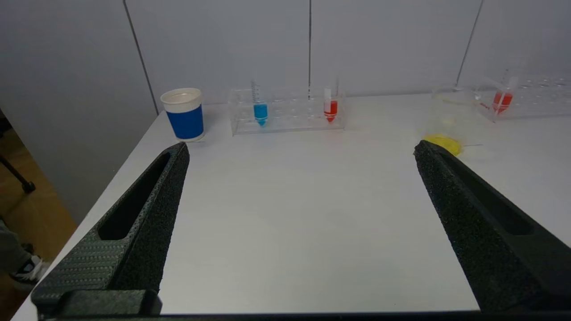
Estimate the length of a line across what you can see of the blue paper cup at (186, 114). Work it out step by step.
Actual span ≈ 6.5 cm
Edge pixels: (168, 116), (202, 113)
Span in the image = √((202 − 168)² + (116 − 113)²) = 34 px
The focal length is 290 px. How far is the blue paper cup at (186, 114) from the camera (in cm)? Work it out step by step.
Depth = focal length × actual span ÷ span in the image = 290 × 6.5 ÷ 34 = 55.4 cm
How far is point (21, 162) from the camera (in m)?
1.875
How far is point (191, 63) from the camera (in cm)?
71.1
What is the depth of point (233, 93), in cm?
70.3
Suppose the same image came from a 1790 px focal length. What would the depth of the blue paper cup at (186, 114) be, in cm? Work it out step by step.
Depth = focal length × actual span ÷ span in the image = 1790 × 6.5 ÷ 34 = 342.2 cm
